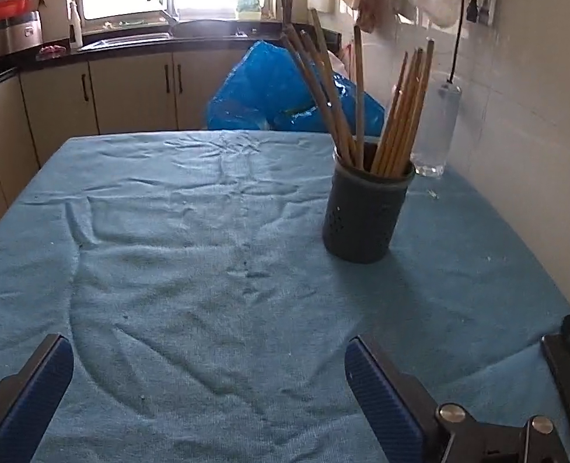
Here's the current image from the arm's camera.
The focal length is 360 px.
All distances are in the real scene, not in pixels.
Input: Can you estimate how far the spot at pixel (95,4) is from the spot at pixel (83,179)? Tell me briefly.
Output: Looks like 1857 mm.
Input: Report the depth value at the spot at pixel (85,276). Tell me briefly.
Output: Depth: 295 mm.
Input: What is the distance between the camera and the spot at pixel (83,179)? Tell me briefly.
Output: Depth: 438 mm.
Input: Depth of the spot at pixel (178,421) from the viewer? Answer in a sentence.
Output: It's about 203 mm away.
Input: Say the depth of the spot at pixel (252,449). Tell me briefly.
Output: 196 mm or so.
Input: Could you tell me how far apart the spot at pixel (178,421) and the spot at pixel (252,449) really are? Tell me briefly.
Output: Straight line: 52 mm.
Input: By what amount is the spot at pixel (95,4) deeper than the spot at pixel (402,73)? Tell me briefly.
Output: Approximately 1213 mm.
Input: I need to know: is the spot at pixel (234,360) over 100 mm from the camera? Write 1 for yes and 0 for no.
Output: 1
